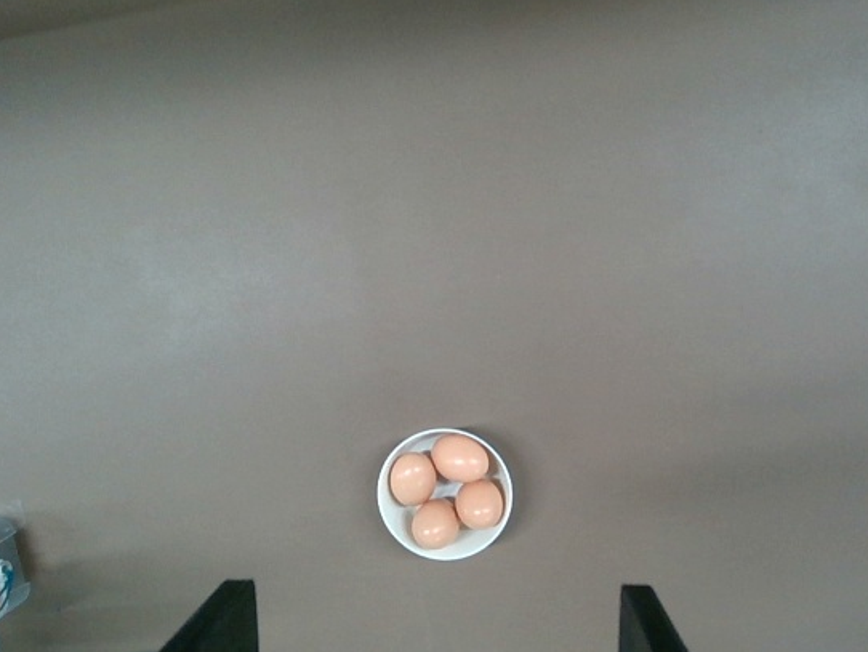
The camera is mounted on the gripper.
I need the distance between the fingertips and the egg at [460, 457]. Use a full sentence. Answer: Right now, the egg at [460, 457] is 37.6 centimeters from the gripper tips.
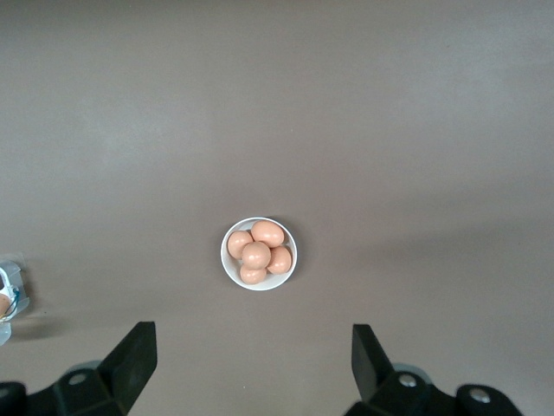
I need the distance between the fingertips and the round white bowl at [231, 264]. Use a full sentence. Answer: Right now, the round white bowl is 38.0 centimeters from the gripper tips.
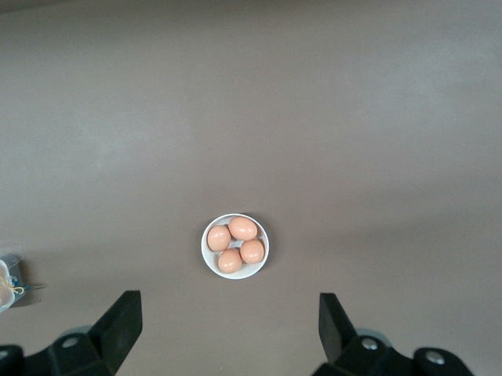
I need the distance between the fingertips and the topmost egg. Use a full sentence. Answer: Right now, the topmost egg is 36.3 centimeters from the gripper tips.
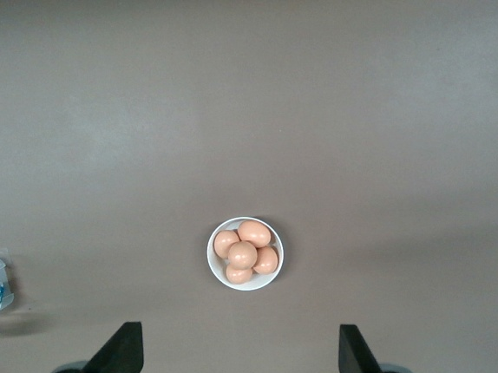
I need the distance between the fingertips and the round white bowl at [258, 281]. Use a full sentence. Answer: Right now, the round white bowl is 37.0 centimeters from the gripper tips.
